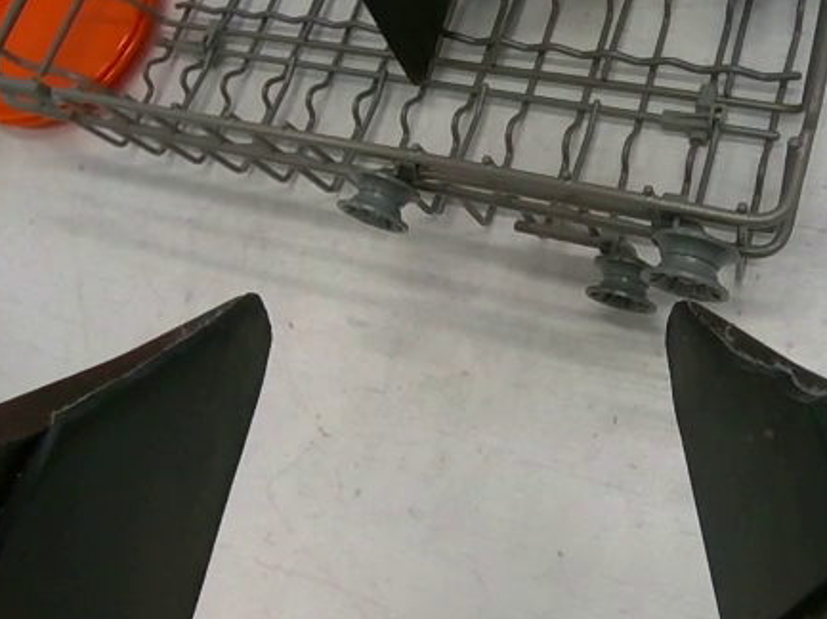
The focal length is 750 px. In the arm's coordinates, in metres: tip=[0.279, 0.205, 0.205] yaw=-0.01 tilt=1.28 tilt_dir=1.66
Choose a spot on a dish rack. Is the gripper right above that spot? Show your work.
Dish rack: at (617, 102)
Spot straight below the gripper: (616, 434)
Error right in the image ≈ 0.009 m
Error up in the image ≈ 0.155 m
Image right, in the arm's axes = (cos(yaw), sin(yaw)) = (cos(-0.01), sin(-0.01)) = (1.000, -0.010)
Image up, in the arm's axes = (-sin(yaw), cos(yaw)) = (0.010, 1.000)
Move = error right × image right + error up × image up = 0.009 × (1.000, -0.010) + 0.155 × (0.010, 1.000) = (0.011, 0.155) m
Target = tip + move = (0.279, 0.205) + (0.011, 0.155) = (0.290, 0.360) m
Distance to move = √(0.011² + 0.155²) = 0.155 m
Lined up (within 0.02 m)? 0.155 ≥ 0.02, so no
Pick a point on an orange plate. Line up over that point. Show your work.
Orange plate: at (104, 39)
Spot straight below the gripper: (616, 434)
Error right in the image ≈ -0.293 m
Error up in the image ≈ 0.235 m
Image right, in the arm's axes = (cos(yaw), sin(yaw)) = (cos(-0.01), sin(-0.01)) = (1.000, -0.010)
Image up, in the arm's axes = (-sin(yaw), cos(yaw)) = (0.010, 1.000)
Move = error right × image right + error up × image up = -0.293 × (1.000, -0.010) + 0.235 × (0.010, 1.000) = (-0.291, 0.238) m
Target = tip + move = (0.279, 0.205) + (-0.291, 0.238) = (-0.012, 0.443) m
Distance to move = √((-0.291)² + 0.238²) = 0.376 m
Already lined up (within 0.02 m)? 0.376 ≥ 0.02, so no
